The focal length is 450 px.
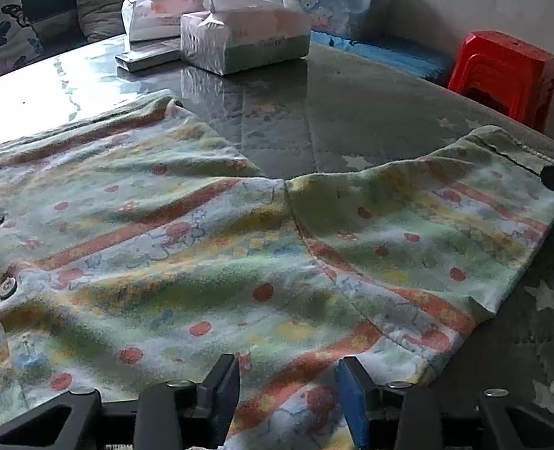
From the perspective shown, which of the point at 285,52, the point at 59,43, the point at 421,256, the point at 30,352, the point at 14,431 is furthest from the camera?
the point at 59,43

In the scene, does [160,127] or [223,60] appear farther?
[223,60]

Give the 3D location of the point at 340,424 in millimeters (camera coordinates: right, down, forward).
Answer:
(24, 76, 155)

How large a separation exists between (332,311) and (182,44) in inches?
15.23

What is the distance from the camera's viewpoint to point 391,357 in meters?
0.176

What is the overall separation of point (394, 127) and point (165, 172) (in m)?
0.199

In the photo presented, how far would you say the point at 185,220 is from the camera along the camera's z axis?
0.807 feet

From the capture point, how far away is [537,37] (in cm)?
133.8

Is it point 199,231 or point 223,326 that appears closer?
point 223,326

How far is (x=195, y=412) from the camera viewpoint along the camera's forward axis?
9.3cm

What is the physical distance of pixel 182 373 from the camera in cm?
16.8

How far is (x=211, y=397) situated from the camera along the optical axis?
99mm

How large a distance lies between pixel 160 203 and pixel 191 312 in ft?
0.273

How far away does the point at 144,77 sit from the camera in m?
0.437

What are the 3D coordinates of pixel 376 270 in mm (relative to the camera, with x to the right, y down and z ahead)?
(52, 23, 225)

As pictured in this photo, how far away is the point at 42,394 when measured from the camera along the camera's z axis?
0.150 metres

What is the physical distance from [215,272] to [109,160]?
0.468 feet
